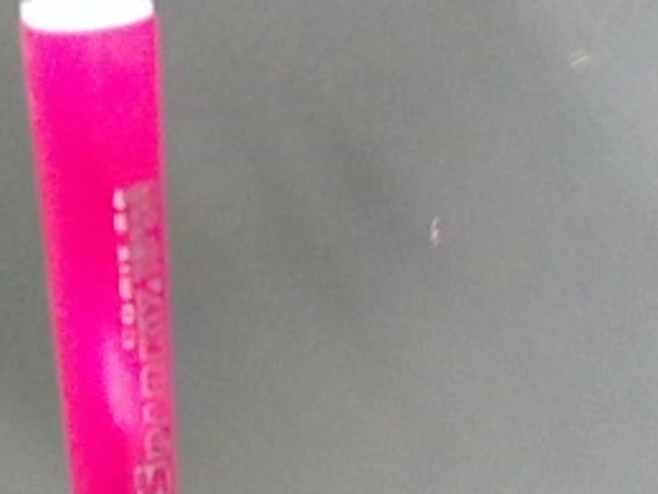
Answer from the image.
Point (315, 67) sits 322 millimeters from the camera.
In the depth comparison of point (299, 203) and point (67, 191), the closer one is point (67, 191).
From the viewpoint of this photo, point (218, 112) is 330 millimeters away.
Point (269, 110) has a depth from the camera of 330 millimeters.
Between point (269, 110) and point (218, 112), the distance is 17 millimeters.
The estimated depth of point (201, 211) from the camera is 351 millimeters.
In the real scene, point (358, 216) and point (299, 203) are separated by 21 millimeters, point to point.
